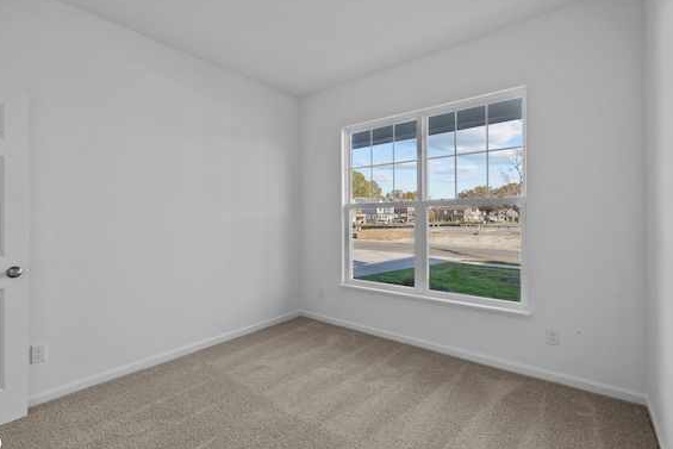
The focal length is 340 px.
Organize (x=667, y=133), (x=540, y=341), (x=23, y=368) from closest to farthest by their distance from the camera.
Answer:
(x=667, y=133) < (x=23, y=368) < (x=540, y=341)

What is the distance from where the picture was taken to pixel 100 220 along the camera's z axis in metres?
2.57

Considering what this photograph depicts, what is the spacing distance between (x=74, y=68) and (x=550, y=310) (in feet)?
12.9

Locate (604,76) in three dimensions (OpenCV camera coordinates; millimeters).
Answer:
(1842, -1020, 2406)

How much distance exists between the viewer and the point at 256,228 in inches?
149

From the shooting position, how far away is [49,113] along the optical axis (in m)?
2.29

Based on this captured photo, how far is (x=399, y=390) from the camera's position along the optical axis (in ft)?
8.21

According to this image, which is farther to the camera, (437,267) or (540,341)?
(437,267)

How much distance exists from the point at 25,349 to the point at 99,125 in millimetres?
1603

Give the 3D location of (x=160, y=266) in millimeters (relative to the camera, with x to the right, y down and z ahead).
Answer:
(-1537, 361, 2943)

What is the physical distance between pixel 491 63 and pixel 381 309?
8.08ft

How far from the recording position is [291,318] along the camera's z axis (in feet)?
13.6

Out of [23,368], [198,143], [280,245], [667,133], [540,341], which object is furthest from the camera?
[280,245]

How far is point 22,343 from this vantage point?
210 centimetres

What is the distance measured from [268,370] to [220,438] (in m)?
0.86

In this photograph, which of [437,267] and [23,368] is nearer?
[23,368]

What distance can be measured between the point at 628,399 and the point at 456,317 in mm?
1184

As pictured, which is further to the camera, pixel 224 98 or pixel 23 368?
pixel 224 98

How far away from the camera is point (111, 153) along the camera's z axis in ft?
8.58

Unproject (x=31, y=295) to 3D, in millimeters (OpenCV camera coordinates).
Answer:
(-2039, 476, 2237)

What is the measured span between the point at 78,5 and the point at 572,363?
174 inches

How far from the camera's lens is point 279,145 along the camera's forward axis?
403cm

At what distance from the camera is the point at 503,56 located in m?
2.81
